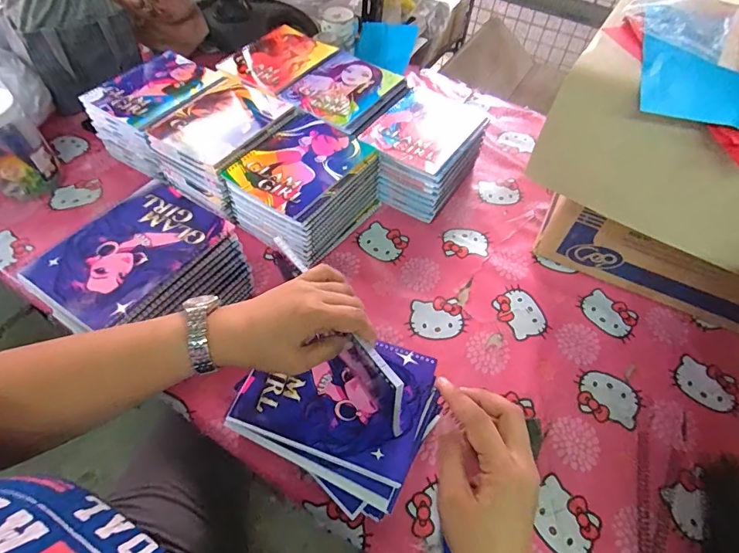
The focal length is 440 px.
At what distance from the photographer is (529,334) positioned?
649 millimetres

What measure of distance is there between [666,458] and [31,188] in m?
1.040

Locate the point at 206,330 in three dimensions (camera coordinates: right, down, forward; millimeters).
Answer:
(-130, 43, 351)

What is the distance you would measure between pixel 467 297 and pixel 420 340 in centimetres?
11.0

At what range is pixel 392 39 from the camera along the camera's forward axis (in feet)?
3.520

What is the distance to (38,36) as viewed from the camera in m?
0.786

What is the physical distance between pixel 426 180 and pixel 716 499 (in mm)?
558

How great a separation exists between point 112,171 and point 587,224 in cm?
82.5

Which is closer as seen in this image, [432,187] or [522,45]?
[432,187]

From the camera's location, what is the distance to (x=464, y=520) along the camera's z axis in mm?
297

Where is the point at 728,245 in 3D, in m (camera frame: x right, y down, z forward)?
(0.407, -0.035, 0.496)

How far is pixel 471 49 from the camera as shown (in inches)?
59.88

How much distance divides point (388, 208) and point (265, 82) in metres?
0.327

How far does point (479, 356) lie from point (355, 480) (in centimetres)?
26.0

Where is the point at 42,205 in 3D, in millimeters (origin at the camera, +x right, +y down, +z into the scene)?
(-559, -122, 749)

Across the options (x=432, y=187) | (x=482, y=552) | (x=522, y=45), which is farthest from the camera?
(x=522, y=45)

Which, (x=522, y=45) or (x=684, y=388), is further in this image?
(x=522, y=45)

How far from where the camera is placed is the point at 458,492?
12.02 inches

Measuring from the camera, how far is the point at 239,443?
543 millimetres

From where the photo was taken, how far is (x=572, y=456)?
1.805ft

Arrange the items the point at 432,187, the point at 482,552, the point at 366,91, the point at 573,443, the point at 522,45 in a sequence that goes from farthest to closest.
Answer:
the point at 522,45 > the point at 366,91 > the point at 432,187 > the point at 573,443 > the point at 482,552

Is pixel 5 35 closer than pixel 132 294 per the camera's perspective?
No

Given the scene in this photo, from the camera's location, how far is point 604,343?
645 mm
